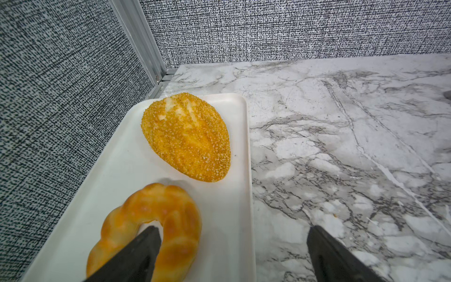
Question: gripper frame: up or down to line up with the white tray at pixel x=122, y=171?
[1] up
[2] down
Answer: 2

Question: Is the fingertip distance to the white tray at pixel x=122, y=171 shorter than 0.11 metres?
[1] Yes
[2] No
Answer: 2

